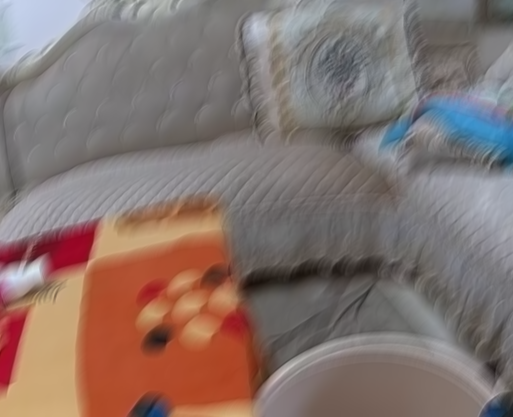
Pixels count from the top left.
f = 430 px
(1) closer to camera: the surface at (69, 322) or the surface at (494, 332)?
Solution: the surface at (69, 322)
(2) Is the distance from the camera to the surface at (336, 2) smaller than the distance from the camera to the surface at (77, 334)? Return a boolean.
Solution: false
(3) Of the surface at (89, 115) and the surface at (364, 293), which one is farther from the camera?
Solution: the surface at (89, 115)
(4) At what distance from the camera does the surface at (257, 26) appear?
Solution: 155 centimeters
